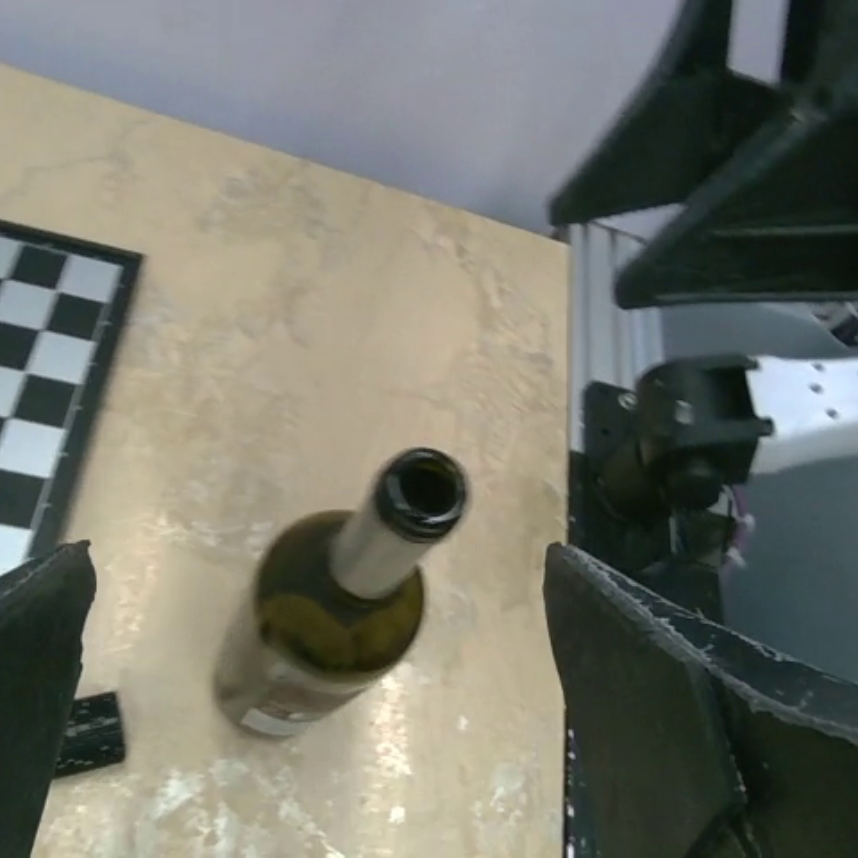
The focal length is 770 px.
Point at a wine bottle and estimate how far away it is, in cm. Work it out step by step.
Location: (333, 606)
Edge pixels: (266, 556), (421, 625)
Size in pixels = √((421 − 266)² + (625 − 556)²) = 170 px
Real size ≈ 6.9 cm
Depth = focal length × real size / size in pixels = 770 × 6.9 / 170 = 31.3 cm
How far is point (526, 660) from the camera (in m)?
0.526
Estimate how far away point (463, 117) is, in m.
0.669
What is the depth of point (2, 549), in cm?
45.0
